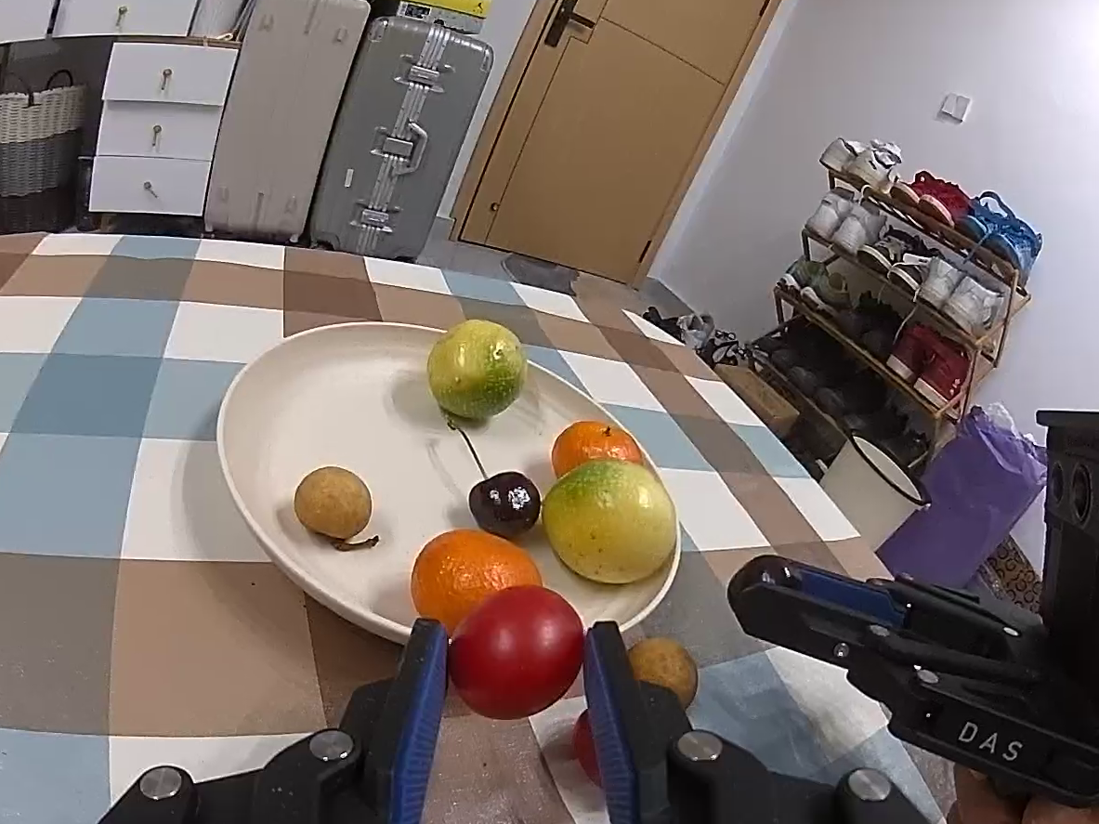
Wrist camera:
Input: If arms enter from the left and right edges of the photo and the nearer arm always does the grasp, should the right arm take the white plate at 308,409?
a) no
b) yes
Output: a) no
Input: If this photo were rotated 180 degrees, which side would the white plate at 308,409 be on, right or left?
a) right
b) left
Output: a) right
